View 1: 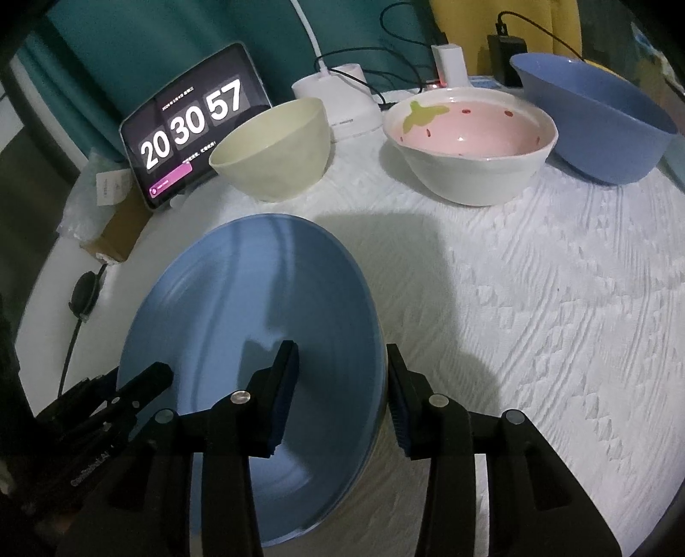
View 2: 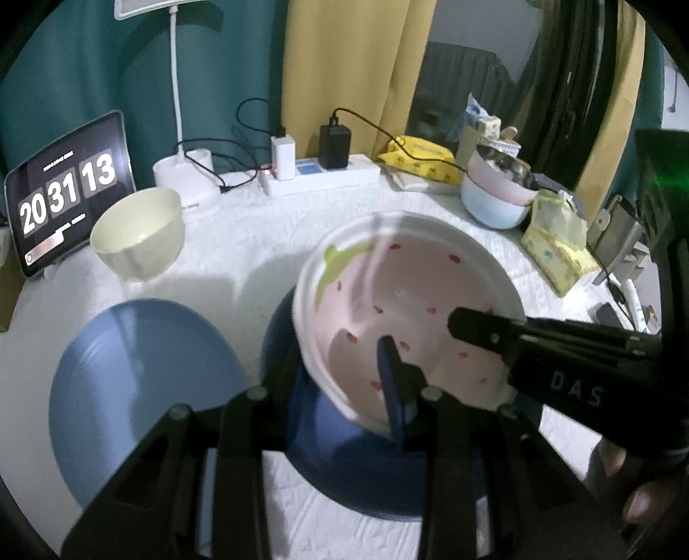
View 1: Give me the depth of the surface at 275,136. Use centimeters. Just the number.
25.8

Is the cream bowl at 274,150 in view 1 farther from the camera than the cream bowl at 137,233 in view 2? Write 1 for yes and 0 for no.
0

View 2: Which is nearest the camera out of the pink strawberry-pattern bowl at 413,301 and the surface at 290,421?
surface at 290,421

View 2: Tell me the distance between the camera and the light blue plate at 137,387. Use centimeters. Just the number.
15.4

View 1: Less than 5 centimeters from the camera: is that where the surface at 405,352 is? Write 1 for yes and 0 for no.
0

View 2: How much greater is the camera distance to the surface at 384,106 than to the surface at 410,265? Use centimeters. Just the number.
21.7

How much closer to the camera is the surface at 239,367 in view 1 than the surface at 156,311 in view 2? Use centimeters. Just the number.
3.3

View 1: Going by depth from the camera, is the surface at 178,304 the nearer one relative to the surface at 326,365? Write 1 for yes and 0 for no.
0

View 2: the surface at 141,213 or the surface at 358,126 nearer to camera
surface at 141,213

